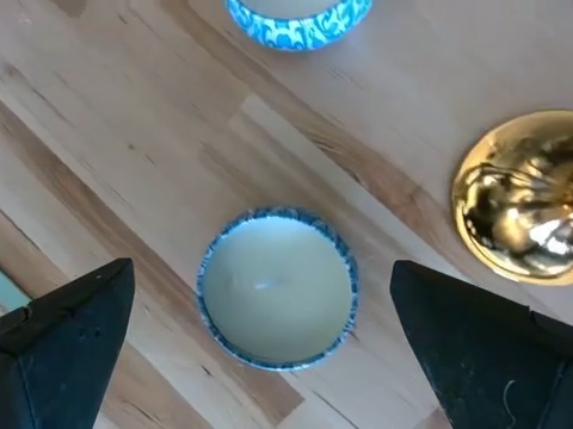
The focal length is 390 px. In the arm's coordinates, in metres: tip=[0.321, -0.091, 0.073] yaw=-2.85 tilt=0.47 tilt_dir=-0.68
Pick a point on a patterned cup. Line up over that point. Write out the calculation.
Patterned cup: pixel (278, 285)
Going straight down, the gripper lands at: (285, 272)
Offset right in the picture ≈ -0.004 m
Offset up in the picture ≈ -0.005 m
Picture right, in the arm's axes = (cos(yaw), sin(yaw)) = (cos(-2.85), sin(-2.85)) = (-0.958, -0.287)
Picture up, in the arm's axes = (-sin(yaw), cos(yaw)) = (0.287, -0.958)
Move = offset right * picture right + offset up * picture up = -0.004 * (-0.958, -0.287) + (-0.005) * (0.287, -0.958) = (0.002, 0.006) m
New position = tip + move = (0.321, -0.091) + (0.002, 0.006) = (0.323, -0.085) m
Length of the move = sqrt(0.002^2 + 0.006^2) = 0.006 m
Lined up to begin with (within 0.02 m)? 0.006 < 0.02, so yes
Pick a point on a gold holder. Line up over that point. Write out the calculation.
Gold holder: pixel (533, 180)
Going straight down, the gripper lands at: (285, 272)
Offset right in the picture ≈ 0.087 m
Offset up in the picture ≈ 0.033 m
Picture right, in the arm's axes = (cos(yaw), sin(yaw)) = (cos(-2.85), sin(-2.85)) = (-0.958, -0.287)
Picture up, in the arm's axes = (-sin(yaw), cos(yaw)) = (0.287, -0.958)
Move = offset right * picture right + offset up * picture up = 0.087 * (-0.958, -0.287) + 0.033 * (0.287, -0.958) = (-0.074, -0.057) m
New position = tip + move = (0.321, -0.091) + (-0.074, -0.057) = (0.247, -0.148) m
Length of the move = sqrt((-0.074)^2 + (-0.057)^2) = 0.093 m
Lined up to begin with (within 0.02 m)? 0.093 >= 0.02, so no
